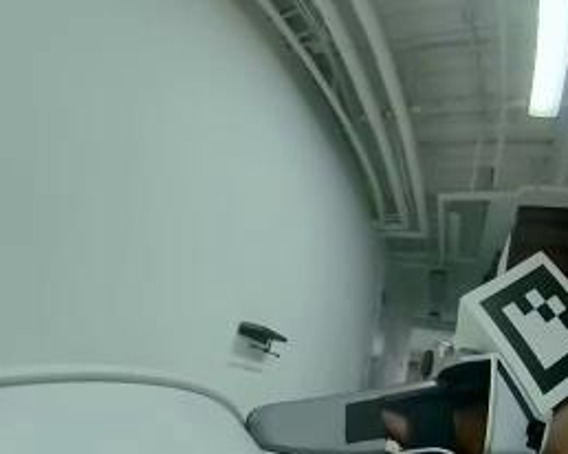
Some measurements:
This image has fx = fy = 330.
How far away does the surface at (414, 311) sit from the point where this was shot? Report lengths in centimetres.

Approx. 480.2 centimetres

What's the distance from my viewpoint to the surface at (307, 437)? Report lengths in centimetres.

Approx. 16.0 centimetres

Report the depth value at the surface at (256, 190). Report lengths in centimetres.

Approx. 146.5 centimetres

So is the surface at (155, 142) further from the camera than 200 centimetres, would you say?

No

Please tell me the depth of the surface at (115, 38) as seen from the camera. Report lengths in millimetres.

Approx. 853 millimetres

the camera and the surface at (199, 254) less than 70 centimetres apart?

No

